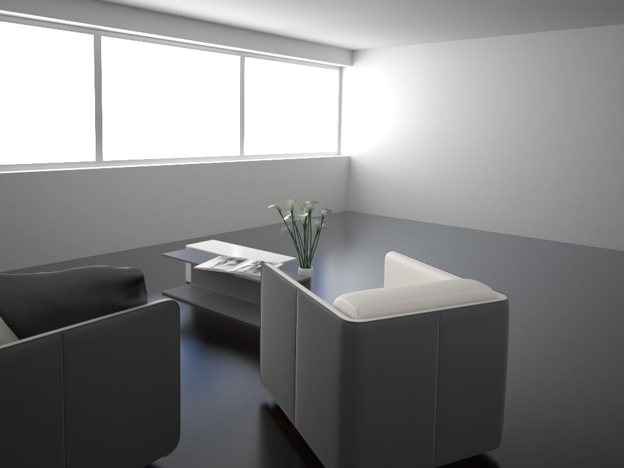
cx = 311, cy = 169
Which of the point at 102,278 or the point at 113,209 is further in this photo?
the point at 113,209

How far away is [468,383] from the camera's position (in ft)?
6.72

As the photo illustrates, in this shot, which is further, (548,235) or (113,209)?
(548,235)

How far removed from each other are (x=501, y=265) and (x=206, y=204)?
11.0 feet

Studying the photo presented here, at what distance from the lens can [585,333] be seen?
11.6 feet

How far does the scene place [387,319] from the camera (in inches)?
73.7

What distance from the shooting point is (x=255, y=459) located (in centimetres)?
213

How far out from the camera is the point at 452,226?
730 centimetres

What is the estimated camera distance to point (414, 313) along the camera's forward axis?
193 cm

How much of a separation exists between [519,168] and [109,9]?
5.04 meters

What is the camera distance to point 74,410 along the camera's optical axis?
1754 millimetres

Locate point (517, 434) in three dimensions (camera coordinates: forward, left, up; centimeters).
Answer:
(234, -89, -116)

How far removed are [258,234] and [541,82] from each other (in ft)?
12.7

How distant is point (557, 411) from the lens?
2545 mm

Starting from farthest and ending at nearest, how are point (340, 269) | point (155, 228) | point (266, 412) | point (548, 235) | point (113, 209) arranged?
point (548, 235) → point (155, 228) → point (113, 209) → point (340, 269) → point (266, 412)

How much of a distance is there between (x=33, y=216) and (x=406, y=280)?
3711mm

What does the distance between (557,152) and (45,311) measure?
5982mm

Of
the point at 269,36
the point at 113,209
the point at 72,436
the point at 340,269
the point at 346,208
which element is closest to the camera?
the point at 72,436

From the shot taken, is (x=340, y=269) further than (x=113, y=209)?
No

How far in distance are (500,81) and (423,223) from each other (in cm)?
216

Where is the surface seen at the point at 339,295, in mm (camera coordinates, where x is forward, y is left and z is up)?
(4232, -214, -991)

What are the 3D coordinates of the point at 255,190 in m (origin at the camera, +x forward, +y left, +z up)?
(6.94, 0.74, -0.27)

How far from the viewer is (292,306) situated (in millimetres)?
2264
